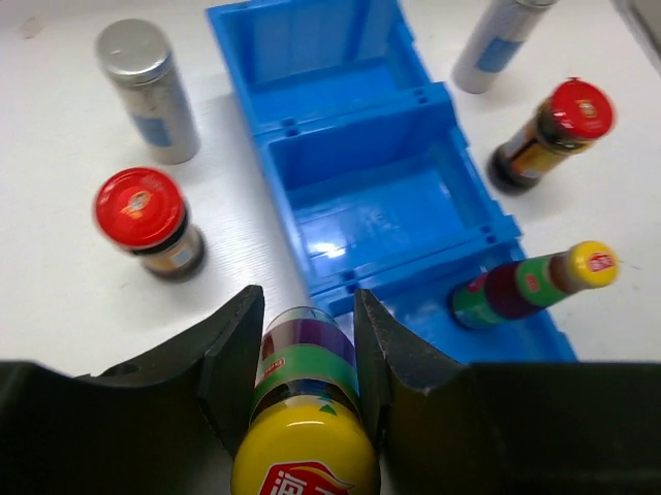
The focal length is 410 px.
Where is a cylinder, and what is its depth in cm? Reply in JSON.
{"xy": [134, 52], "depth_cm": 32.9}
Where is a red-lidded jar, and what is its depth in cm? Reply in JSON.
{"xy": [140, 210], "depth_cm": 30.6}
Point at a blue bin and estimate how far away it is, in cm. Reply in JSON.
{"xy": [386, 208], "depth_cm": 47.9}
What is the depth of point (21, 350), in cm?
39.0
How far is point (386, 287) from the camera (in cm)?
35.8
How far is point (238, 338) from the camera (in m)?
0.107
